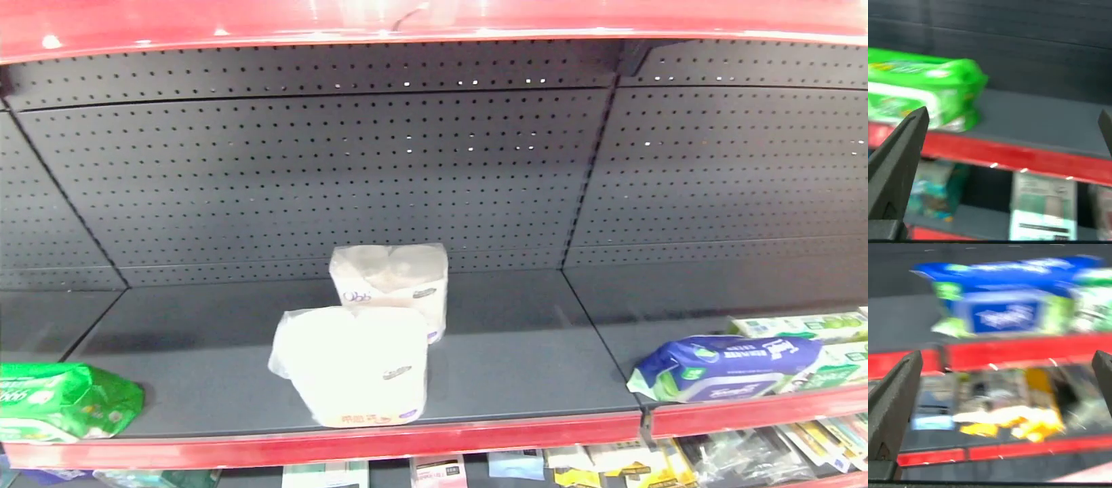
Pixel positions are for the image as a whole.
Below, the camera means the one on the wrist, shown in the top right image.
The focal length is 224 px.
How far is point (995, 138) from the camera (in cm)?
33.8
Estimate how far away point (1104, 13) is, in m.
0.479
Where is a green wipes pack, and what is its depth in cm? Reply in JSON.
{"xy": [900, 88], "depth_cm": 28.9}
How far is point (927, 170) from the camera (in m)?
0.532
